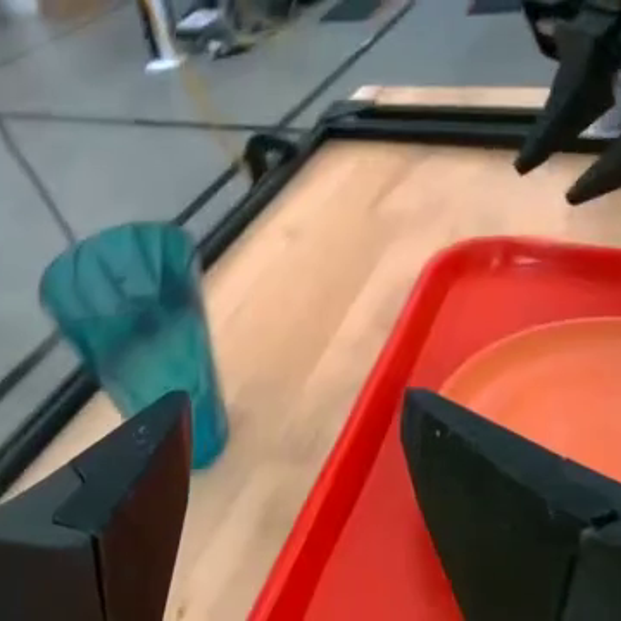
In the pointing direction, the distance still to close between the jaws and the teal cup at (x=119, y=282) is 24 cm.
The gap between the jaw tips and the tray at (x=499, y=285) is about 42 cm.
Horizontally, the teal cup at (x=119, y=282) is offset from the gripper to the left.
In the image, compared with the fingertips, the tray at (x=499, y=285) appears higher.
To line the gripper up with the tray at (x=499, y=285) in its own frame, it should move 20 cm right and 8 cm down.
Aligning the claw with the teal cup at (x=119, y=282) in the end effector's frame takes 9 cm left and 5 cm down.
